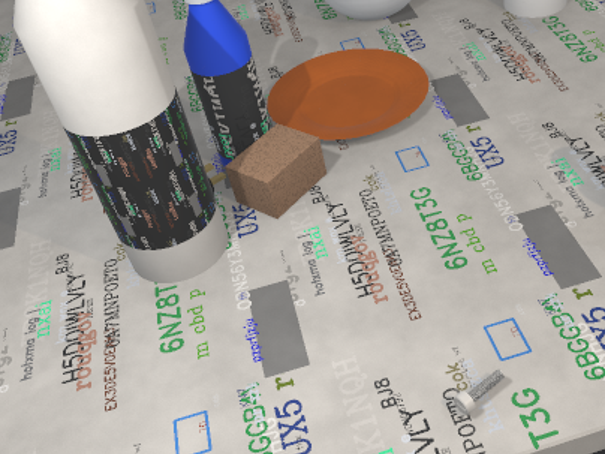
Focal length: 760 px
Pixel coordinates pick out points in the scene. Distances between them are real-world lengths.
The segment joining the point at <223, 147> and the point at <288, 173> has a length of 9.2 centimeters.
Along the camera's viewing axis, the point at <288, 173> is 68.9 centimeters out.
The point at <252, 110> lies at a distance from the point at <162, 14> of about 41.0 centimeters.
As far as I can tell, the point at <310, 87> is 84.6 centimeters from the camera.
